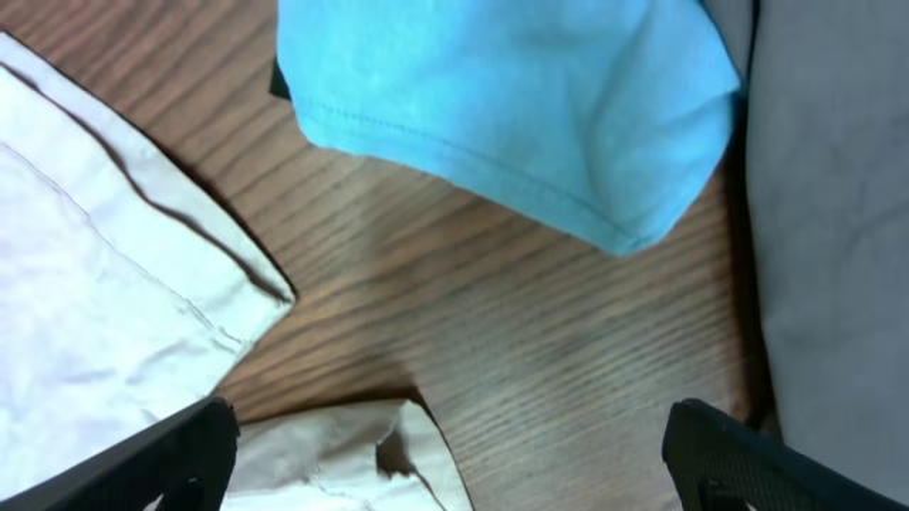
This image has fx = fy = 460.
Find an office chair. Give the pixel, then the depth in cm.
I'd need a view that shows the office chair, and this one doesn't.
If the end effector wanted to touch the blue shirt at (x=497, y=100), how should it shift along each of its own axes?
1.5 cm right, 5.4 cm up and 9.1 cm forward, gripper frame.
